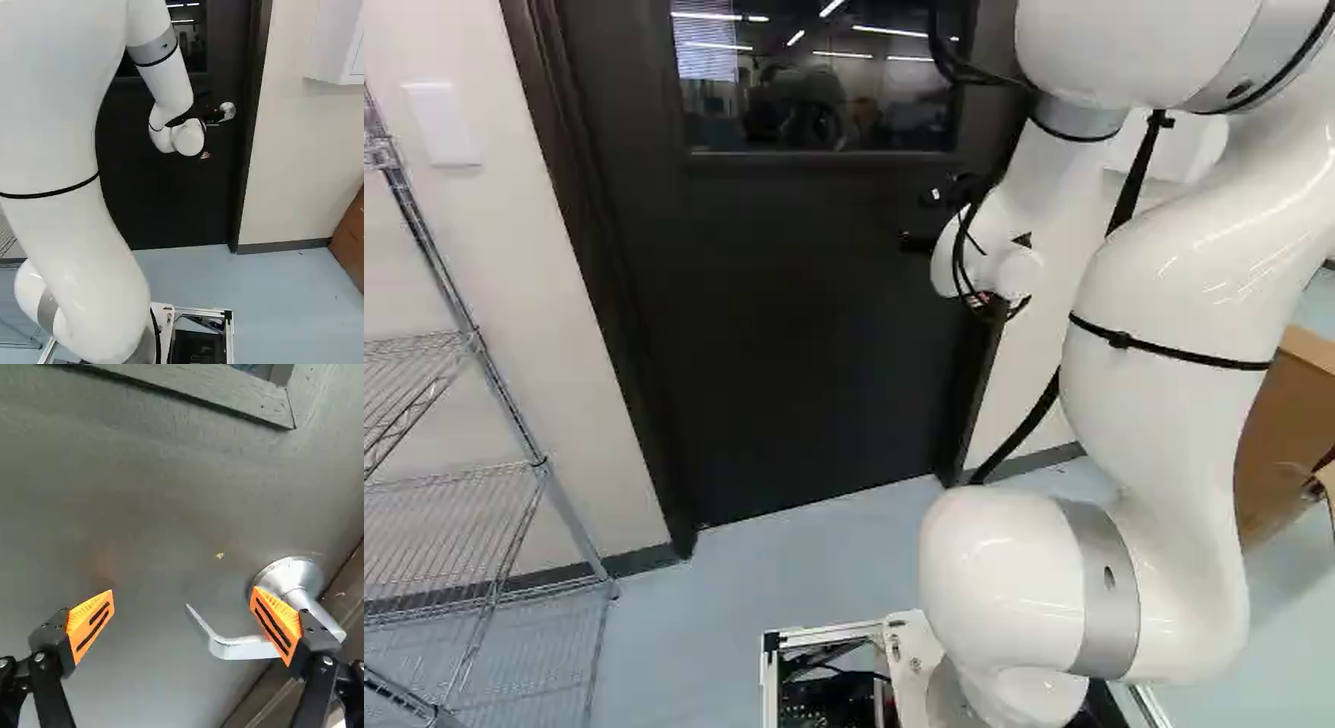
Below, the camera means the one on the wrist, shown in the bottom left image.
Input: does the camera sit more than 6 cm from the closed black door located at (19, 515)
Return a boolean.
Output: True
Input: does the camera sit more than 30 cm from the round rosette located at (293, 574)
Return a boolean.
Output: False
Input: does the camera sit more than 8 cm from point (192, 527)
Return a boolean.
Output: True
